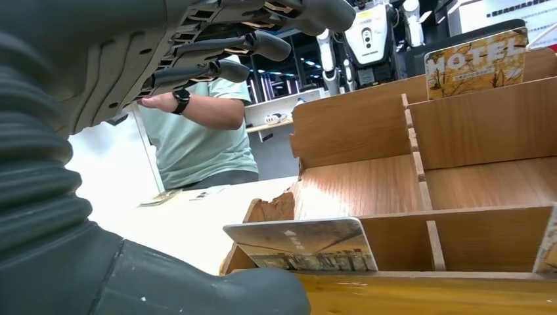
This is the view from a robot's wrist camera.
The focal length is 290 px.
From where the picture was taken, the spot at [320, 224] is about 3.8 inches away.
